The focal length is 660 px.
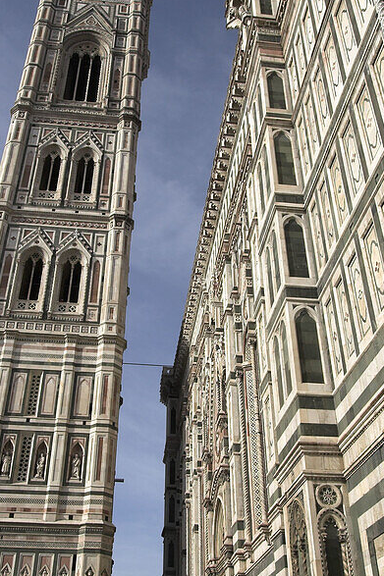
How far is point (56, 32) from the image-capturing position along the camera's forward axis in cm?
4087

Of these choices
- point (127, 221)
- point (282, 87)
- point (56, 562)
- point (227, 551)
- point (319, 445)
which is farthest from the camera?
point (127, 221)

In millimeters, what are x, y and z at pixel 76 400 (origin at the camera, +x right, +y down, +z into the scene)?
(-5114, 4992, 28752)

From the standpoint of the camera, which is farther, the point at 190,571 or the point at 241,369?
the point at 190,571

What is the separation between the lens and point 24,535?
25.0 meters

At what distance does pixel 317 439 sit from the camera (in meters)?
9.97

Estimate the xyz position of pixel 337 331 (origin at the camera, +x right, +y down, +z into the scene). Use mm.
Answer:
(2366, 709, 10698)

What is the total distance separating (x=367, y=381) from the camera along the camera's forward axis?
907cm

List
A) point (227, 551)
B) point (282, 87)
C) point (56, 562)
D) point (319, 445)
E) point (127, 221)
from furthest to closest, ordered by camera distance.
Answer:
point (127, 221) > point (56, 562) > point (227, 551) > point (282, 87) > point (319, 445)

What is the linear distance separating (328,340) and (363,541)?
11.5ft

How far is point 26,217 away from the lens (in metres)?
33.1

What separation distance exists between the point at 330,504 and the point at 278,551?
3.43m

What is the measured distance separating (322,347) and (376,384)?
8.41ft

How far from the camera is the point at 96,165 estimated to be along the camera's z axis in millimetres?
35642

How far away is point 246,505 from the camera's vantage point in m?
15.7

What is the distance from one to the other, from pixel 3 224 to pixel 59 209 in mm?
3032

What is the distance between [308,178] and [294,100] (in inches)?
102

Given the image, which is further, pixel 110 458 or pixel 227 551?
pixel 110 458

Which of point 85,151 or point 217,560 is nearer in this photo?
point 217,560

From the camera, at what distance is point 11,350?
29.1 m

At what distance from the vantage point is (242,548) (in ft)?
51.8

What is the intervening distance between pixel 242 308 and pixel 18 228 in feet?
58.5

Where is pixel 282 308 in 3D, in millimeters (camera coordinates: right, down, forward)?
(1656, 384, 12057)
